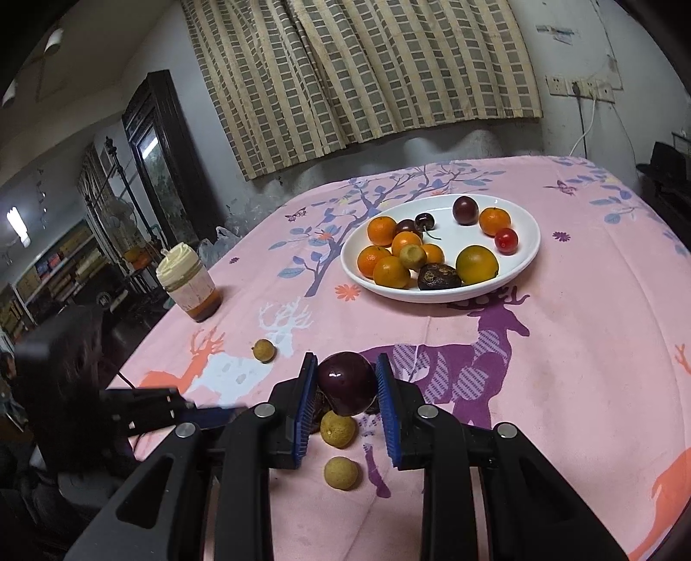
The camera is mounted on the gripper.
Q: Which is closest to the camera between point (123, 309) and point (544, 357)?
A: point (544, 357)
Q: Work out whether point (130, 276) or point (389, 117) is the more distant one.
A: point (130, 276)
Q: Is point (414, 130) nearer the camera than point (236, 155), or is it the reverse?
A: point (414, 130)
Q: In this picture, how far from the camera is point (556, 300)? Give it in centimeters.
A: 20
Q: How much is the distance from point (414, 130) to point (556, 300)? Give it in centimeters.
A: 98
Q: Taking depth into account, what's the distance between point (123, 309) and point (544, 357)? Give it in centimeters.
A: 402
